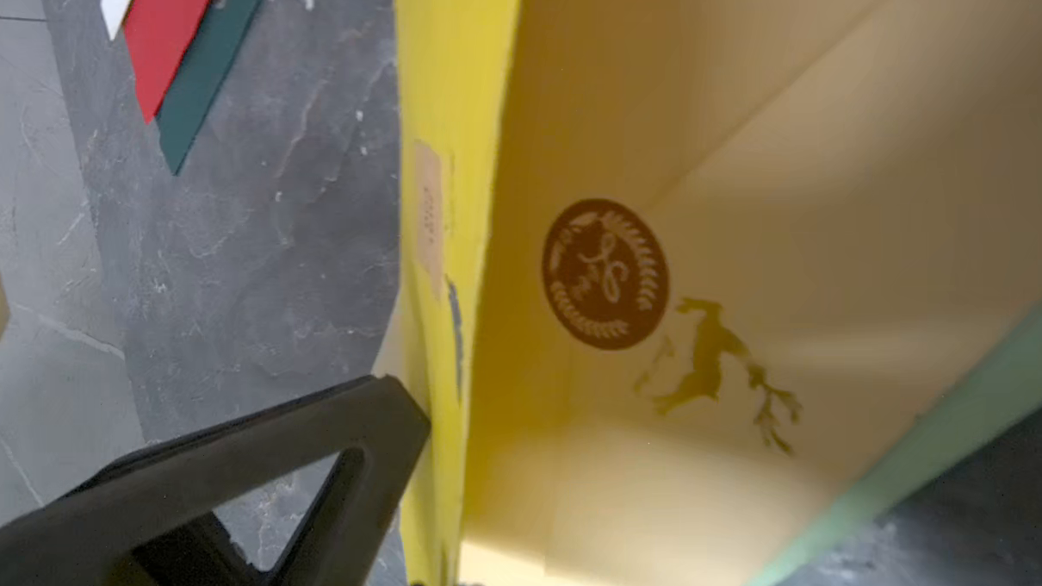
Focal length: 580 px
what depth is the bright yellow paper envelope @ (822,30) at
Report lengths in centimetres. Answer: 8.6 centimetres
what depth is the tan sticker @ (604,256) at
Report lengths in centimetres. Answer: 12.0 centimetres
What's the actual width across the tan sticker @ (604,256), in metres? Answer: 0.028 metres
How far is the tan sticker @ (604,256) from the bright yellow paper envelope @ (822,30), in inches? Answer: 2.0 inches
